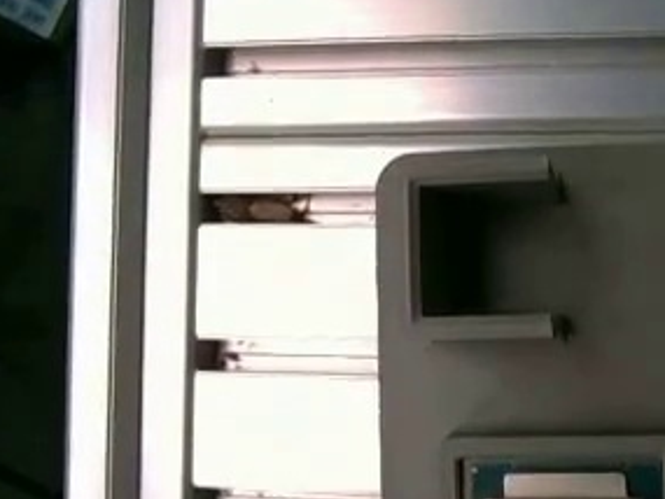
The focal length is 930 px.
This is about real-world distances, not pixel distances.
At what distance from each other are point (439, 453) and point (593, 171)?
0.080 metres

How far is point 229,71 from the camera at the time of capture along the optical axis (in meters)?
0.264

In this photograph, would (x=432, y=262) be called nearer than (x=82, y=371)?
Yes

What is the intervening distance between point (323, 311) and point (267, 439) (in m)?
0.038

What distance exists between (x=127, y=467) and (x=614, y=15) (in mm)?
178

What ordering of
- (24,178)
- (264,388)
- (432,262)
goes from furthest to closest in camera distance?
(24,178) > (264,388) > (432,262)

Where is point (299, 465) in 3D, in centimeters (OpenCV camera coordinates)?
(-0.8, 5.7, 24.9)

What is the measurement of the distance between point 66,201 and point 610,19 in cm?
105.1

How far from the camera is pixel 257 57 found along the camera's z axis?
0.857ft

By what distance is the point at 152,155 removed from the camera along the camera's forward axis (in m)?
0.267

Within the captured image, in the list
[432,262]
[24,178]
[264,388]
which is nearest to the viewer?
[432,262]

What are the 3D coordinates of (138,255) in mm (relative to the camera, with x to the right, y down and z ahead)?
(-52, 2, 268)

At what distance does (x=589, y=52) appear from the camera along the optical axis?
0.232 meters

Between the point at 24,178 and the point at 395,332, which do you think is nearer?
the point at 395,332

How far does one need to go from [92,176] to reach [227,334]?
0.193 feet

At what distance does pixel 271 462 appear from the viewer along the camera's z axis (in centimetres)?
25.1

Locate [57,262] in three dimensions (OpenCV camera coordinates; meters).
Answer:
(-0.331, 0.017, 1.203)

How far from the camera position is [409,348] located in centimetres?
23.4

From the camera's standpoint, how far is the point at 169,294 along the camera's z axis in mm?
263

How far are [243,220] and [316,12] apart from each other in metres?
0.059

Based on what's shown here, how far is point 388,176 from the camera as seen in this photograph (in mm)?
237

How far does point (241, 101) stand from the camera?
0.260 m
